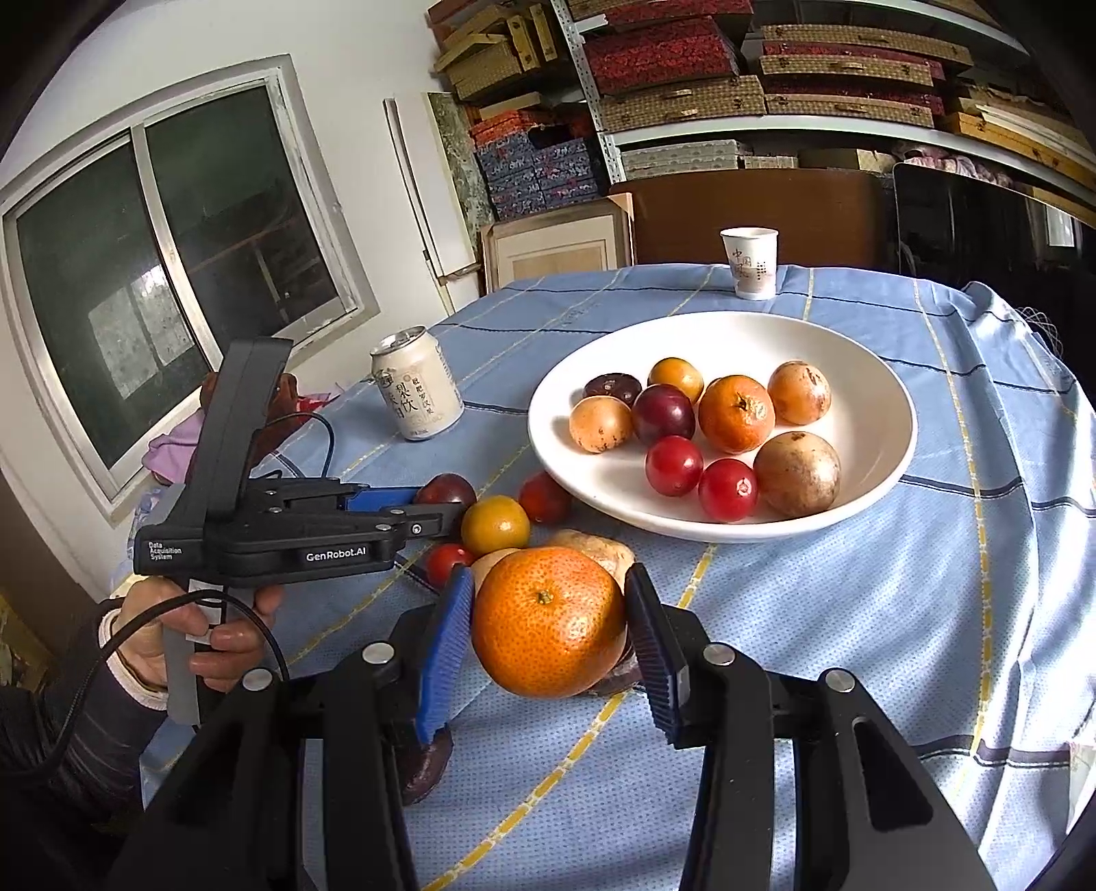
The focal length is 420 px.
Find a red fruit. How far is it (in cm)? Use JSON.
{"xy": [675, 462], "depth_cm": 20.7}
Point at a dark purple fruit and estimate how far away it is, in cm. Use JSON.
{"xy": [659, 412], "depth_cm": 23.7}
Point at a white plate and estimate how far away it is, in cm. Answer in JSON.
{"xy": [869, 422], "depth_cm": 21.4}
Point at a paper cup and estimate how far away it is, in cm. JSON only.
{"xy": [751, 245], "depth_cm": 40.2}
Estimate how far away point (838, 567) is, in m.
0.167
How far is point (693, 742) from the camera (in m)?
0.064
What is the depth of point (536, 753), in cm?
14.1
